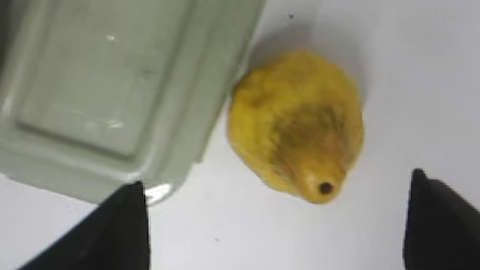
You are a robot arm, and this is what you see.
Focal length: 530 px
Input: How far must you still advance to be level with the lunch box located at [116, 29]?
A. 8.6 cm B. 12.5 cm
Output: B. 12.5 cm
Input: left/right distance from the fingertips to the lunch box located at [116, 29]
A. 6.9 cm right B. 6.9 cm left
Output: B. 6.9 cm left
